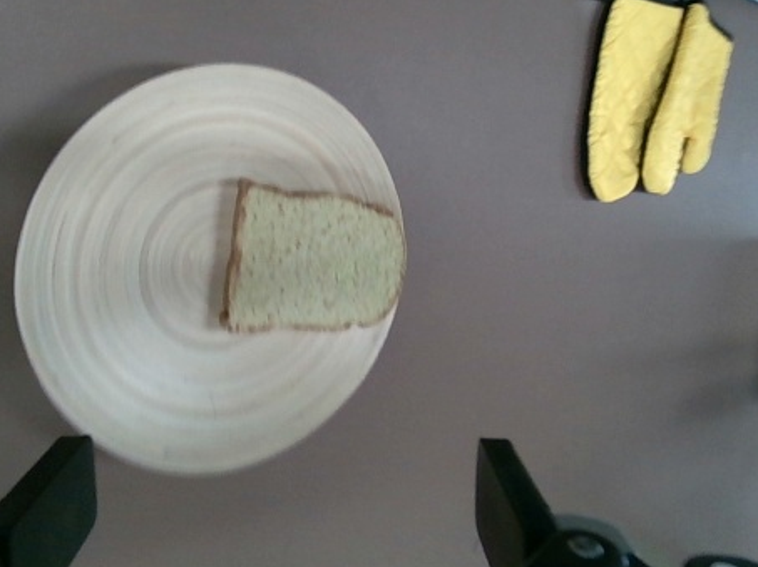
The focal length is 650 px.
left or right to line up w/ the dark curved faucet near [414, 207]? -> no dark curved faucet in view
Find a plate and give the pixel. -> [122, 326]
